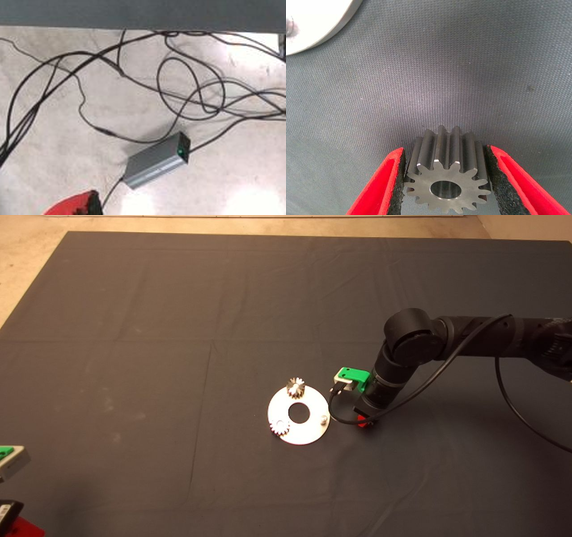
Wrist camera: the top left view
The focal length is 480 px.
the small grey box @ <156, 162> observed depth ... 137 centimetres
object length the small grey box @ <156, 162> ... 24 centimetres
